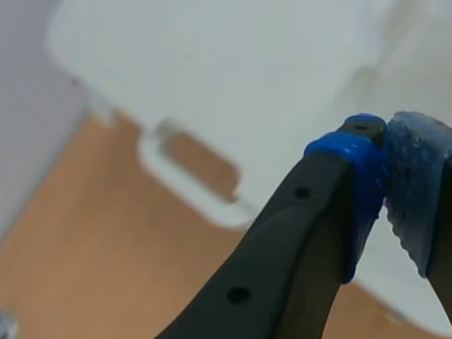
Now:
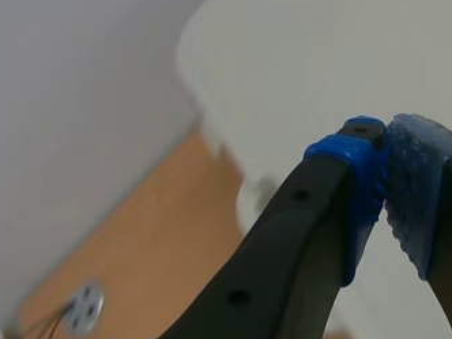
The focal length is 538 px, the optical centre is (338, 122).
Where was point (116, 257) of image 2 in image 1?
[19, 279]
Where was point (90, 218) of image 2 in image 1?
out of view
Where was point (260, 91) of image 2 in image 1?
[139, 55]
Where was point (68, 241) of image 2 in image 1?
out of view
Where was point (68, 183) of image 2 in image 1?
out of view
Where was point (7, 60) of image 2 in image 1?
out of view
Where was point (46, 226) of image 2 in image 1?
out of view
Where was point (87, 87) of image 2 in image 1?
out of view
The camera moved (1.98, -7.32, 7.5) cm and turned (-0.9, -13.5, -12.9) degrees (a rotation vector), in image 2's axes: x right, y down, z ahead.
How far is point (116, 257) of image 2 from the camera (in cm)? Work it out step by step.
Same point in image 1: (19, 279)
Lens distortion: small
With the camera's turn undone = (19, 279) rotated by (0.9, 13.5, 12.9) degrees = (150, 200)
Parallax in y = 200 - 257 = -57 px
Pixels from centre = 200 - 122 = 78 px
Depth = (focal length * move down - pixels from centre * move ahead) / parallax = (538 * (-7.32) - 78 * 7.5) / (-57) = (-3938.16 - 585) / (-57) = -4523.16 / (-57) = 79.4 cm
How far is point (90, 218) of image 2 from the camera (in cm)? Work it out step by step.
Same point in image 1: out of view, so can't triangulate
Depth by eye ≈ 82.9 cm
